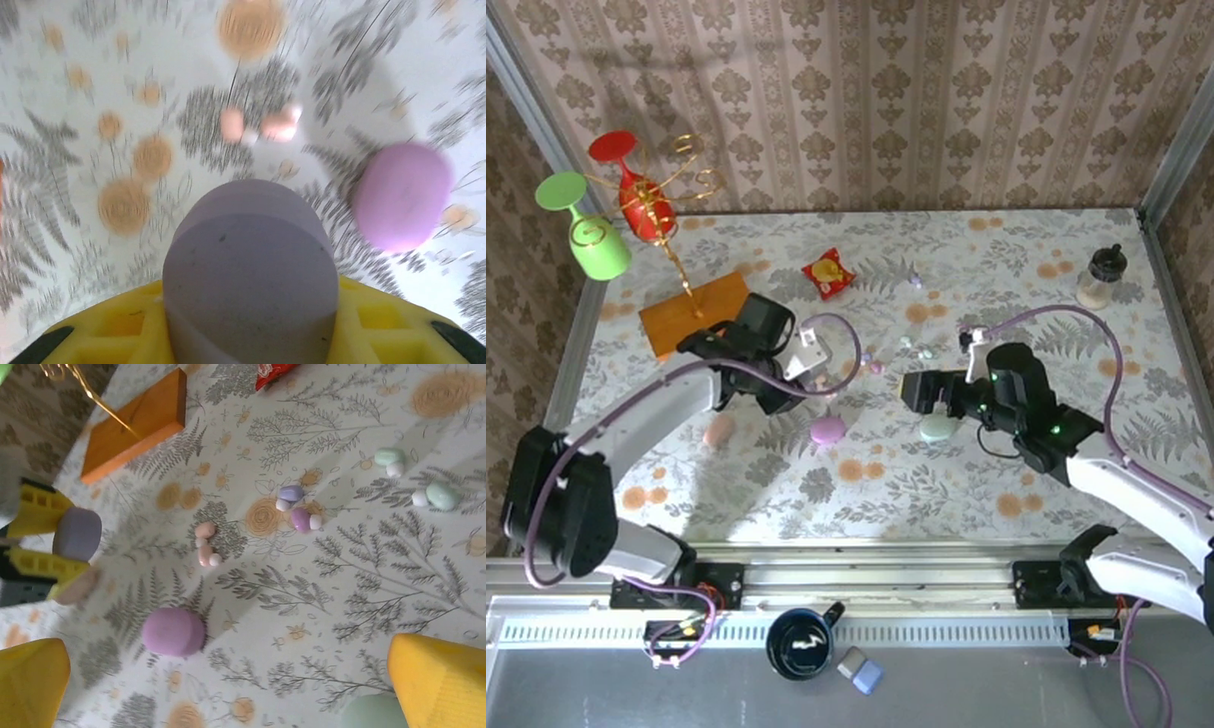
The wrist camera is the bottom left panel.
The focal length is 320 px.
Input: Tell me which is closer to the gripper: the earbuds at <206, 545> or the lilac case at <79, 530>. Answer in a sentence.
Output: In the comparison of the earbuds at <206, 545> and the lilac case at <79, 530>, the gripper's nearest is the lilac case.
